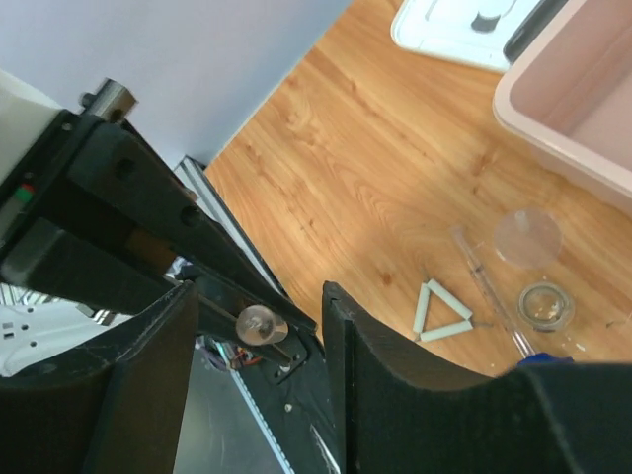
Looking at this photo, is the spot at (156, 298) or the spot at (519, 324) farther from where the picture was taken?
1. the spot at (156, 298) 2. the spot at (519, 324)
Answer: 2
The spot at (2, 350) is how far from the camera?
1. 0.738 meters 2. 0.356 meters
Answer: 2
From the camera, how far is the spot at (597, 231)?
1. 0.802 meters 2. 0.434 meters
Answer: 2
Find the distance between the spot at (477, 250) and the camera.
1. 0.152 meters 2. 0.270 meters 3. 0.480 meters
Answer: 3
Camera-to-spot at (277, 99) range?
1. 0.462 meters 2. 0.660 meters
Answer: 2
